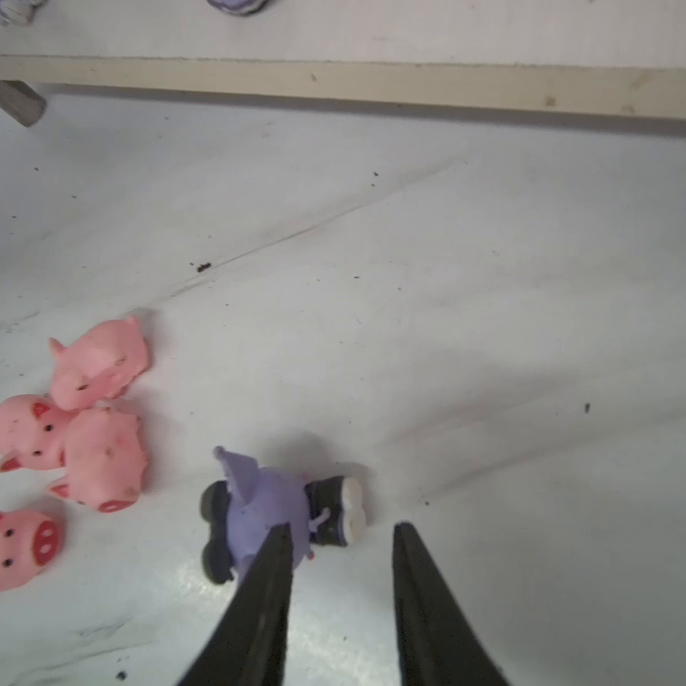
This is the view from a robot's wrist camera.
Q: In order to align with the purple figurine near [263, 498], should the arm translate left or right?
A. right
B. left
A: B
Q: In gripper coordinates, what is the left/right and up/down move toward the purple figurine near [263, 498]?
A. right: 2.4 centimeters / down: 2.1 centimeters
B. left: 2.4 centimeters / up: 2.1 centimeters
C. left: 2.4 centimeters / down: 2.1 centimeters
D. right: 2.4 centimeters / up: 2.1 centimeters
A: C
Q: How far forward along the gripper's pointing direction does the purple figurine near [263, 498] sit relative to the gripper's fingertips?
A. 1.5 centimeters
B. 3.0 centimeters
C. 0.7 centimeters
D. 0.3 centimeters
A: B
